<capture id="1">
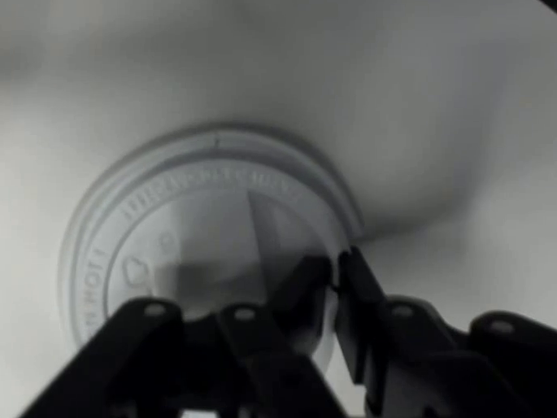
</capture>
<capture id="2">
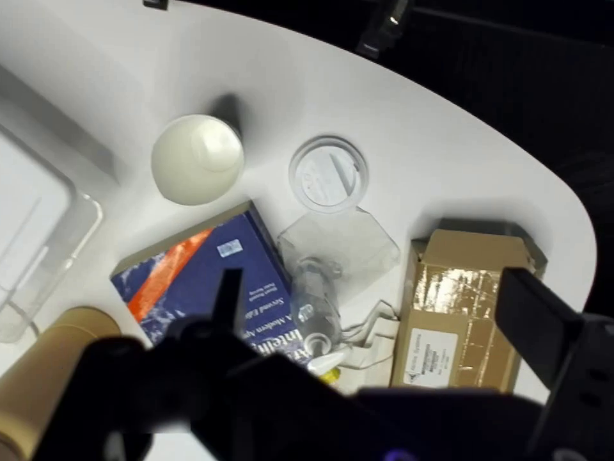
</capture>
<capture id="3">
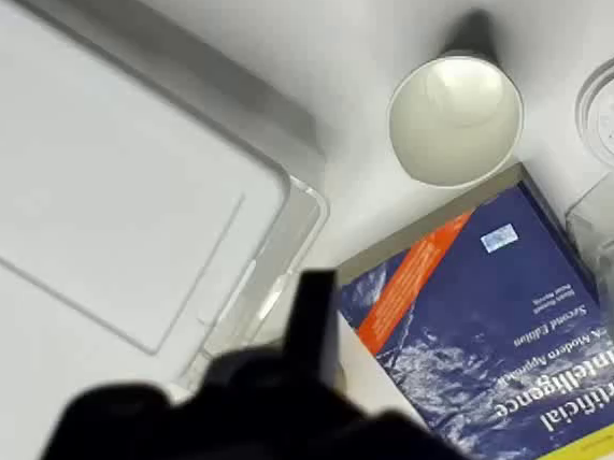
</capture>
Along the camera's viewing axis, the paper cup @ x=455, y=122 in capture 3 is 0.533 metres out.
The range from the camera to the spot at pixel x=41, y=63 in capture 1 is 0.156 metres.
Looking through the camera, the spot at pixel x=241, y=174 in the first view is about 0.165 metres away.
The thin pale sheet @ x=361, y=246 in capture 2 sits 0.564 metres from the camera.
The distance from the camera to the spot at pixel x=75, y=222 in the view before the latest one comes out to 0.422 metres.
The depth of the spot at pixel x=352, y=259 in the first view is 0.163 metres.
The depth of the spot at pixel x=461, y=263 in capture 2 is 0.510 metres.
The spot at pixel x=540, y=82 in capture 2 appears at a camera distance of 1.286 metres.
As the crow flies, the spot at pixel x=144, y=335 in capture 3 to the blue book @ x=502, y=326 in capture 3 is 0.264 metres.
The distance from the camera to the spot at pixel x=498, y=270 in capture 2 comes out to 0.510 metres.
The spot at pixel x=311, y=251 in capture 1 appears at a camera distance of 0.173 metres.
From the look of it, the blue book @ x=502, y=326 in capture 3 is 0.590 metres from the camera.
